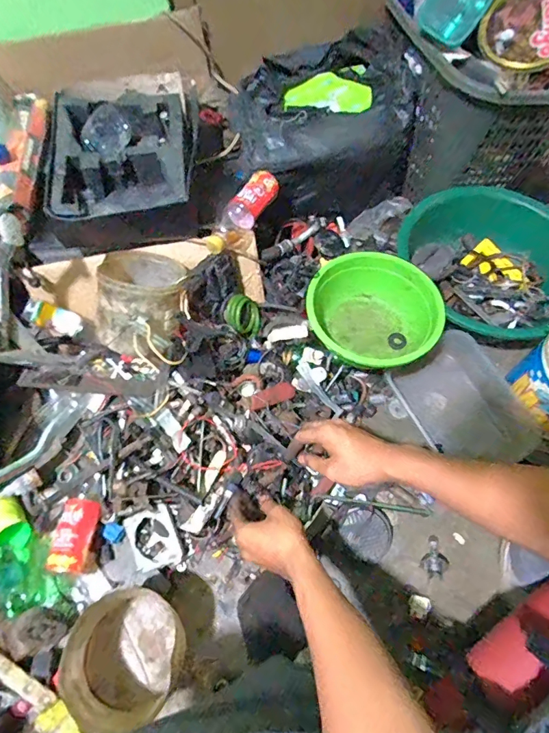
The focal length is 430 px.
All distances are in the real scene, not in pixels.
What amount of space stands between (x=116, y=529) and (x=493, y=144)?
0.946m

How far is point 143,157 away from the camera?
714 mm

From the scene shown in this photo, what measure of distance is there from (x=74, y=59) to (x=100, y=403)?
626 millimetres

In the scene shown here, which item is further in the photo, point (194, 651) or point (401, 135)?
point (401, 135)

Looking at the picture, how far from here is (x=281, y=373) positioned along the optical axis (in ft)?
2.551

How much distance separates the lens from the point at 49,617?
0.597m

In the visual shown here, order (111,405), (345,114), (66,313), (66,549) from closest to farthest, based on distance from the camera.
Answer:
(66,549)
(111,405)
(66,313)
(345,114)

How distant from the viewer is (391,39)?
2.646 ft

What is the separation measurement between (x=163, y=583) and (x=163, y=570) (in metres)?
0.018

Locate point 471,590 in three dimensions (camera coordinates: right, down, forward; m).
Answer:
(0.292, 0.331, 0.631)

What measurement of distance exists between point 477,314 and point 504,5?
479mm

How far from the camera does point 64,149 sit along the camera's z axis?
711 mm

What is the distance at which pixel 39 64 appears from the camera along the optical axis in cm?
77.0

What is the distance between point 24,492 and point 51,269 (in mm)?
373

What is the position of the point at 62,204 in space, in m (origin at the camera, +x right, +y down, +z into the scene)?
(-0.334, -0.255, 0.673)

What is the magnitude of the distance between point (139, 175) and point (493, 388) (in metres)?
0.712

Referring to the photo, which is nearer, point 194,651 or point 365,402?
point 194,651

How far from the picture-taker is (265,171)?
0.765 m

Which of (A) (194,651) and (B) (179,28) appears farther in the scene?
(B) (179,28)

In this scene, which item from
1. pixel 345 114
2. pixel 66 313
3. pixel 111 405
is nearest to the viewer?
pixel 111 405

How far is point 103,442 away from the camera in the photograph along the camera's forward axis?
70.2cm

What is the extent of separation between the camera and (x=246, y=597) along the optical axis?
650 mm

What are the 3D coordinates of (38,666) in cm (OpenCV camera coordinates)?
(-32.7, 41.7, 59.2)
